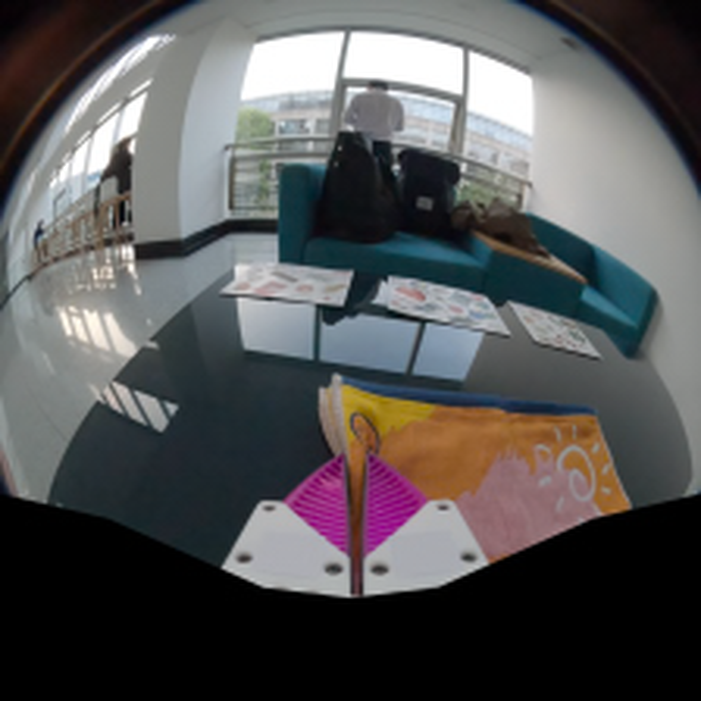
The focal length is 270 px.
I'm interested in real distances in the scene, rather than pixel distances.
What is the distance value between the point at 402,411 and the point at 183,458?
0.19 meters

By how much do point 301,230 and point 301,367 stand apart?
66.7cm

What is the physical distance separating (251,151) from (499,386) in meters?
3.16

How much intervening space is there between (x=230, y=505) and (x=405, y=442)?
143mm

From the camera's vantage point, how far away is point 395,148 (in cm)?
217.0

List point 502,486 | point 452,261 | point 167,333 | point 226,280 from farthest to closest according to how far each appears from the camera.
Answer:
point 452,261 > point 226,280 > point 167,333 > point 502,486

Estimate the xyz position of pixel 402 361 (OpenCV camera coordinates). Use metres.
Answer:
(0.058, 0.013, 0.311)

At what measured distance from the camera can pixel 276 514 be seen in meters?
0.09

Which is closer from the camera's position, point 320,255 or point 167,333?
point 167,333

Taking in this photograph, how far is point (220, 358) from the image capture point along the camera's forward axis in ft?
0.93

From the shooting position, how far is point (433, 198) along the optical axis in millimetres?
1039

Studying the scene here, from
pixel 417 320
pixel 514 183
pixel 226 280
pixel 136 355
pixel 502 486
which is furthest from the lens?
pixel 514 183

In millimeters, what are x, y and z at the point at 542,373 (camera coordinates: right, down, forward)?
(271, 34, 316)

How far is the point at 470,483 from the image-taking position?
0.586 ft

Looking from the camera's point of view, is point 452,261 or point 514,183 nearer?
point 452,261

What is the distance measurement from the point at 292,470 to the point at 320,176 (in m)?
0.88

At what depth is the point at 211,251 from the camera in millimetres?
2209

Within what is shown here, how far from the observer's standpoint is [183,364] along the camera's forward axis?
10.59 inches

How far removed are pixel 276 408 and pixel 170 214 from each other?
260.6cm

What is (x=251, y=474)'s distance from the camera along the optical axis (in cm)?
18.2

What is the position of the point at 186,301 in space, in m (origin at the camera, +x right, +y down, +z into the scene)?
(-0.998, -0.289, 1.425)

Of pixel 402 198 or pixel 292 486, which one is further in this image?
pixel 402 198

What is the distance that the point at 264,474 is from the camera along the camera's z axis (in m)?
0.18
